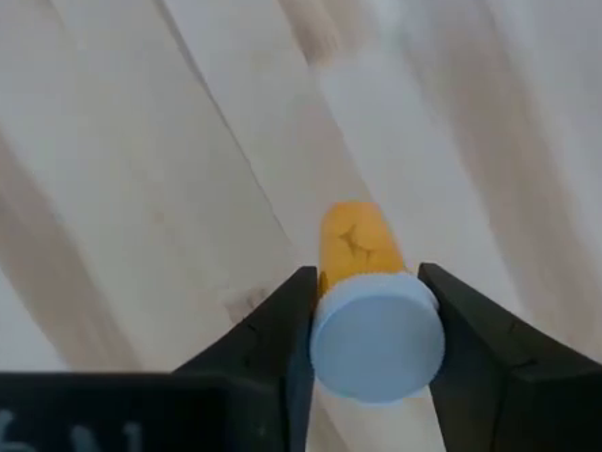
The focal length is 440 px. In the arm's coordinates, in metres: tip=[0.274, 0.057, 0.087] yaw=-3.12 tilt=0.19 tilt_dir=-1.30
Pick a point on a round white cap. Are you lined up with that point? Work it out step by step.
Round white cap: pixel (366, 319)
Spot straight below the gripper: (364, 284)
Gap right in the image ≈ -0.001 m
Gap up in the image ≈ 0.003 m
Image right, in the arm's axes = (cos(yaw), sin(yaw)) = (cos(-3.12), sin(-3.12)) = (-1.000, -0.022)
Image up, in the arm's axes = (-sin(yaw), cos(yaw)) = (0.022, -1.000)
Move = gap right × image right + gap up × image up = -0.001 × (-1.000, -0.022) + 0.003 × (0.022, -1.000) = (0.001, -0.003) m
New position = tip + move = (0.274, 0.057) + (0.001, -0.003) = (0.275, 0.054) m
Length of the move = √(0.001² + (-0.003)²) = 0.003 m
Lined up (within 0.02 m)? 0.003 < 0.02, so yes
